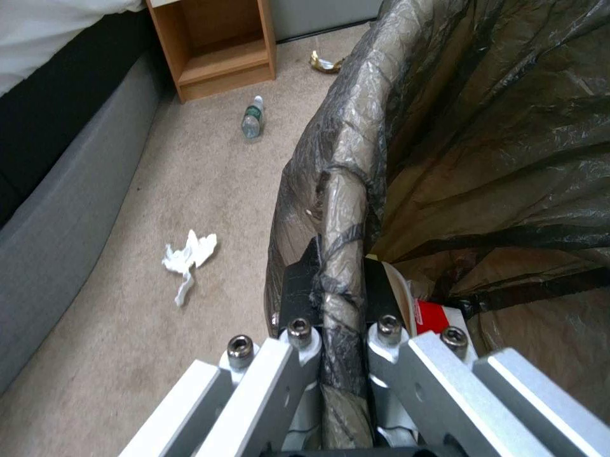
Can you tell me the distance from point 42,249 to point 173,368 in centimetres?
34.1

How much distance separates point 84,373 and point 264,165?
1.751ft

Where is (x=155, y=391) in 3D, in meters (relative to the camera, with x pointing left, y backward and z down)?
(0.257, -0.532, 0.209)

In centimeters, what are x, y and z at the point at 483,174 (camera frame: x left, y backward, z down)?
(-12.7, -21.7, -3.0)

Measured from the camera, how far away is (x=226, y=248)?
698 millimetres

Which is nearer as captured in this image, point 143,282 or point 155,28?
point 143,282

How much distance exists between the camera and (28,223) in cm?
59.5

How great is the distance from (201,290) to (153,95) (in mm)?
715

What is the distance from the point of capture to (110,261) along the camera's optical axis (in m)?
0.739

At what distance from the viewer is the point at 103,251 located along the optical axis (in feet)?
2.524

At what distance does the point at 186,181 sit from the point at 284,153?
28.6 cm

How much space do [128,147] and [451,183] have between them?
95.0 cm

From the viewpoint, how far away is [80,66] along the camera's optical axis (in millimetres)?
743

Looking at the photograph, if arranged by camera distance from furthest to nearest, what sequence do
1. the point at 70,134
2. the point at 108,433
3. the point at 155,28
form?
the point at 155,28 → the point at 70,134 → the point at 108,433

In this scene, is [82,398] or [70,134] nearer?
[82,398]

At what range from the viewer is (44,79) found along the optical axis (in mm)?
647

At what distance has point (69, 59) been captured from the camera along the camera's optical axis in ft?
2.329

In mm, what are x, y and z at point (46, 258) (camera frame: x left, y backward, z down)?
(524, -625, 41)

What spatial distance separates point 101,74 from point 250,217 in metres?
0.503

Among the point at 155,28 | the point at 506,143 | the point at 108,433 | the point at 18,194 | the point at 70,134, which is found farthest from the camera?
the point at 155,28

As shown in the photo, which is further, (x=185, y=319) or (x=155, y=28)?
(x=155, y=28)

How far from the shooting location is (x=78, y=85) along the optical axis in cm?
73.7

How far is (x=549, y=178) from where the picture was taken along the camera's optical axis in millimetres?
206
